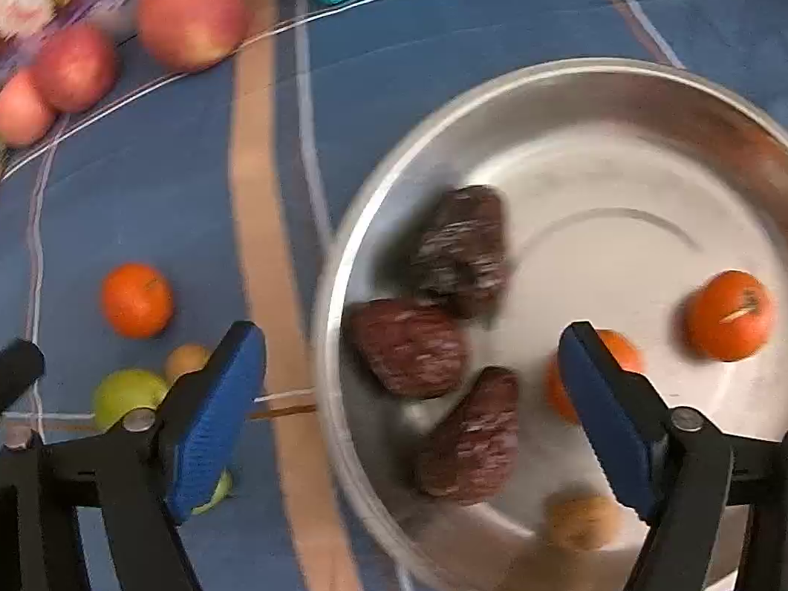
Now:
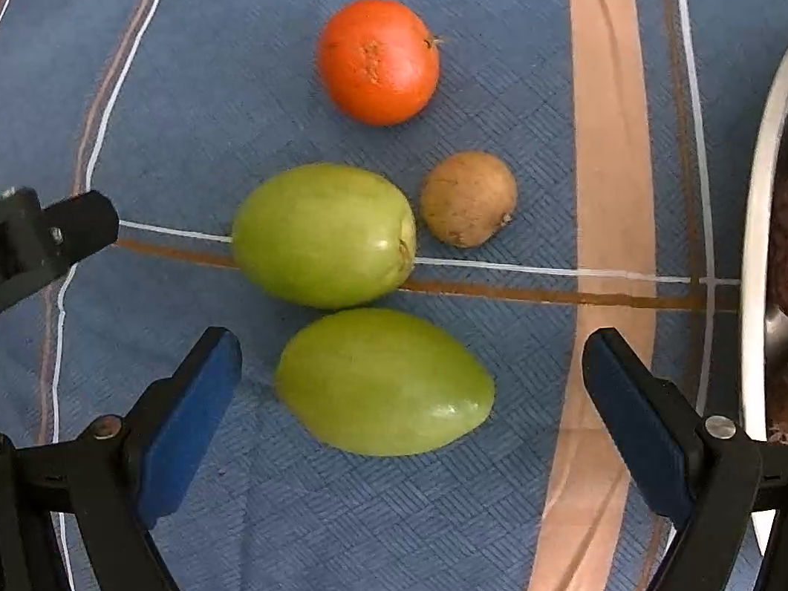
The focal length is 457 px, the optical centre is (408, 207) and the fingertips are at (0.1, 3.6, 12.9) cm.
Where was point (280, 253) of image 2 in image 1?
[105, 420]
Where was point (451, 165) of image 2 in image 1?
[174, 356]
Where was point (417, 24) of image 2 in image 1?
[140, 276]
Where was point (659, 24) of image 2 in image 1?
[297, 200]
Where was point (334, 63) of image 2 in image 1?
[109, 311]
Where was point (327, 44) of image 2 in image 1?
[104, 300]
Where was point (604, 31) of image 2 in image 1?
[259, 225]
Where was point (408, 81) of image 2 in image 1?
[144, 312]
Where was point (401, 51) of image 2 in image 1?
[132, 298]
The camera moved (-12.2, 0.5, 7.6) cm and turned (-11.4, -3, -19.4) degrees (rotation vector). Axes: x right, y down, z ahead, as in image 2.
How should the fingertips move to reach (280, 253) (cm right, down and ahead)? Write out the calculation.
Same point in image 1: (105, 420)
Lens distortion: too large to triangulate
Depth: about 11.0 cm
Right of the camera = (x - centre x) * depth / focal length = (280 - 408) * 11.0 / 457 = -3.1 cm
Down from the camera = (y - centre y) * depth / focal length = (253 - 207) * 11.0 / 457 = 1.1 cm
From the fingertips = (right, down, depth) - fingertips = (-3.1, 1.1, 11.0) - (0.1, 3.6, 12.9) = (-3.2, -2.5, -1.9) cm
Between the fingers? no
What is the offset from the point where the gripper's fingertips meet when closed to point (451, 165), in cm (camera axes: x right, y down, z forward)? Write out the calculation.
Same point in image 1: (174, 356)
Lens distortion: too large to triangulate
Depth: about 11.8 cm
Right of the camera = (x - centre x) * depth / focal length = (451 - 408) * 11.8 / 457 = 1.1 cm
Down from the camera = (y - centre y) * depth / focal length = (165 - 207) * 11.8 / 457 = -1.1 cm
From the fingertips = (right, down, depth) - fingertips = (1.1, -1.1, 11.8) - (0.1, 3.6, 12.9) = (1.0, -4.7, -1.1) cm
Between the fingers? no
